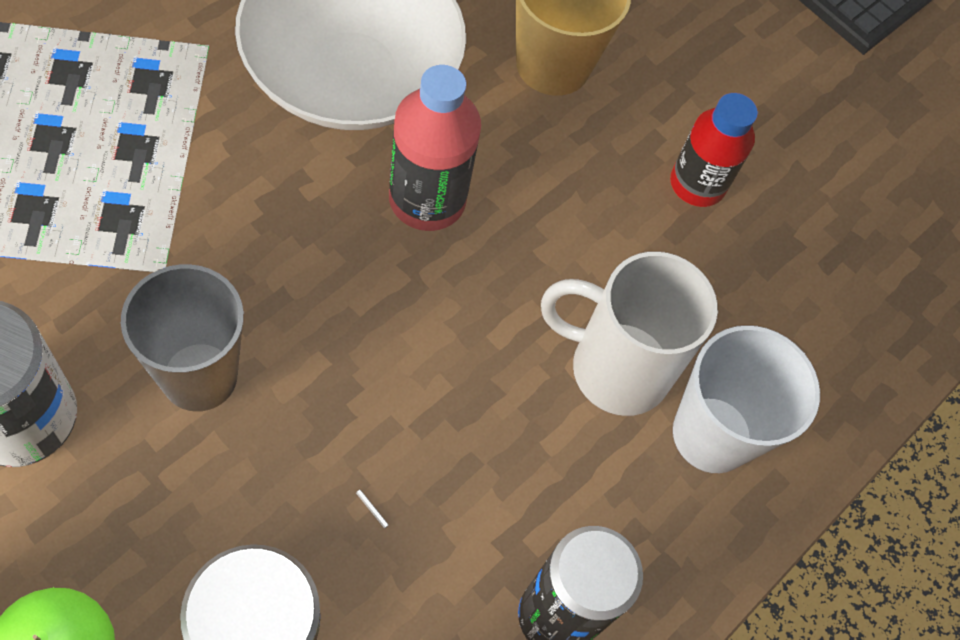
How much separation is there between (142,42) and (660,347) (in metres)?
0.48

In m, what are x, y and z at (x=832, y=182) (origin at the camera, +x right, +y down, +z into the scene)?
(0.291, -0.114, 0.928)

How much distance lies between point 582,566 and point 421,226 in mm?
328

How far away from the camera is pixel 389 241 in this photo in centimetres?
85.7

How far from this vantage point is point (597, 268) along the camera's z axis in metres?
0.87

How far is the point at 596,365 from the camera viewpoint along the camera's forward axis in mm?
777

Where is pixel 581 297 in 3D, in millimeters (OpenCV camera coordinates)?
(77, -17, 855)

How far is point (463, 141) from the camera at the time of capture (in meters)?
0.78

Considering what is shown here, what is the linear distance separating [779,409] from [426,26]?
420mm

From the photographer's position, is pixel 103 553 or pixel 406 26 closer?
pixel 103 553

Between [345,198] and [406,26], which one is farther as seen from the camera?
[406,26]

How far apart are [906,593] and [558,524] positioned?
91.1 centimetres

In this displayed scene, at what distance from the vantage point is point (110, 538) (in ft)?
2.42

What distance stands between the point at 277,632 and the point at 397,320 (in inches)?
9.65

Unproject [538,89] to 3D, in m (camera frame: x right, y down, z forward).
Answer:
(0.048, -0.191, 0.931)

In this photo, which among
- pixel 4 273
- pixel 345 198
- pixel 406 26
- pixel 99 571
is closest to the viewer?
pixel 99 571

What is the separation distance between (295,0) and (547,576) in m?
0.53

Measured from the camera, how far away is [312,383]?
2.625ft

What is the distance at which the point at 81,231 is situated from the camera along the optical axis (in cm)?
83.1

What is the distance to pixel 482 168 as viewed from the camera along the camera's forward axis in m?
0.90

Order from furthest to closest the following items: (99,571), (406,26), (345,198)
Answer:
(406,26)
(345,198)
(99,571)

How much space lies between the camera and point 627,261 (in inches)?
29.25

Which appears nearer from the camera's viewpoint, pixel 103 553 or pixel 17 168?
pixel 103 553
